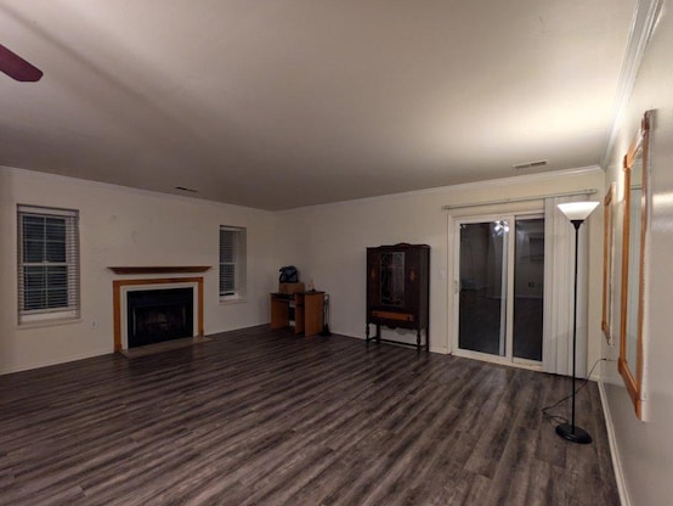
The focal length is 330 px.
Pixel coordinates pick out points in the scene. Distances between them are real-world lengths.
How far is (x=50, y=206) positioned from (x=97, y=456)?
3570 mm

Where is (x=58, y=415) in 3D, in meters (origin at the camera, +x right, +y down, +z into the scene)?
(-2.50, 1.46, 2.89)

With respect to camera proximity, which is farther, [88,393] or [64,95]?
[88,393]

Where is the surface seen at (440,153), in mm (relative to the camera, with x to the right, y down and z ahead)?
(1078, -1020, 3468)

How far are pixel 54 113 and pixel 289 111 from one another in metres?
1.81

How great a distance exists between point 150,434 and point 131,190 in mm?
3869

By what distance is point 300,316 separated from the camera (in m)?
6.24

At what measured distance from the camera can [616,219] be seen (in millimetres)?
2564

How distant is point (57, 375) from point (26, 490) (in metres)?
2.45

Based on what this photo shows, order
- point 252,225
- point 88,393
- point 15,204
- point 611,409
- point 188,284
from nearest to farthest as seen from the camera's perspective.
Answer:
point 611,409, point 88,393, point 15,204, point 188,284, point 252,225

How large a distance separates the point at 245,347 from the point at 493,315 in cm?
377

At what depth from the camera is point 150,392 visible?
3416mm

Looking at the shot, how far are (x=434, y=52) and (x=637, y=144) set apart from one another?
114 cm

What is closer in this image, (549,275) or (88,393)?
(88,393)

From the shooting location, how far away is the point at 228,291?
267 inches

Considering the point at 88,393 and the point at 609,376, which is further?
the point at 88,393

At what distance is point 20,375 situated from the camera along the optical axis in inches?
154

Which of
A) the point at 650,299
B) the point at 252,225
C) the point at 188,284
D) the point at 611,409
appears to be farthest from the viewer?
the point at 252,225

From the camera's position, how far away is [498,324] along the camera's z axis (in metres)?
4.57

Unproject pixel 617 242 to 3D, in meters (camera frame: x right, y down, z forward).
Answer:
(2.05, -0.07, 2.42)

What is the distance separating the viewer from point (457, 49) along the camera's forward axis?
5.87 ft

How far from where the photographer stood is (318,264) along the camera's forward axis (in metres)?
6.56

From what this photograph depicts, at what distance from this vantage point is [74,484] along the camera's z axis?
78.8 inches
